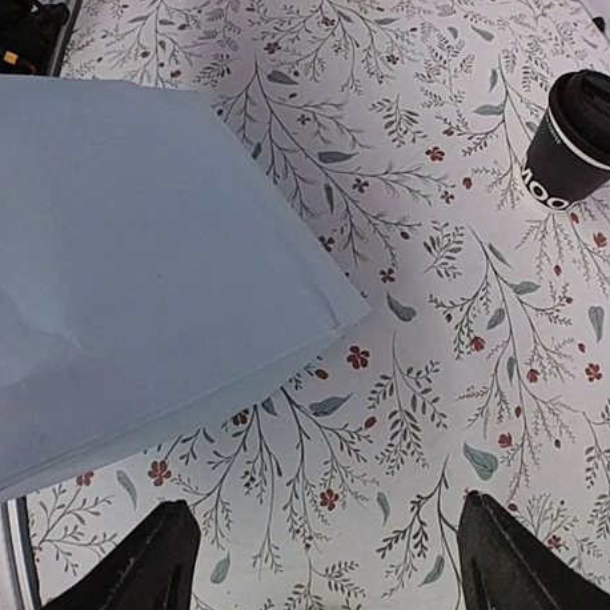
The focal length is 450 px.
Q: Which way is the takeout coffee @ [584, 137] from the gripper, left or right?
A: right
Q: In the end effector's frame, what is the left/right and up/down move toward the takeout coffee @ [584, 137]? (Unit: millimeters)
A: right 186 millimeters / up 70 millimeters
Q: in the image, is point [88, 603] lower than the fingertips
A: yes
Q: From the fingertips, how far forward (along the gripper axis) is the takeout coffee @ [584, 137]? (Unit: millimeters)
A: 227 millimeters
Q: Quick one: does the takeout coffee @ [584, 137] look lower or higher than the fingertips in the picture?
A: higher
